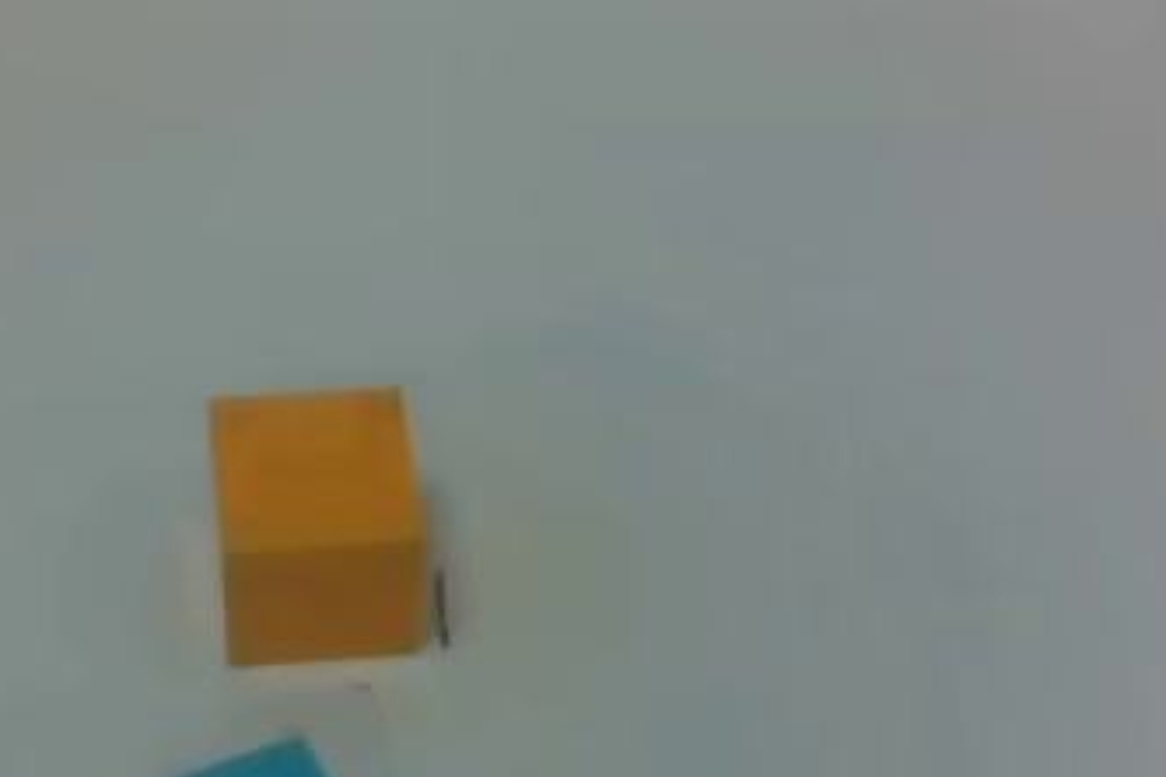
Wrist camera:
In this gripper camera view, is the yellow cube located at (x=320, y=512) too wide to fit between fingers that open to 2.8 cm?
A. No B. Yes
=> B
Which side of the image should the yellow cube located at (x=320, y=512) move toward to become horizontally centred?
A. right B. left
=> A
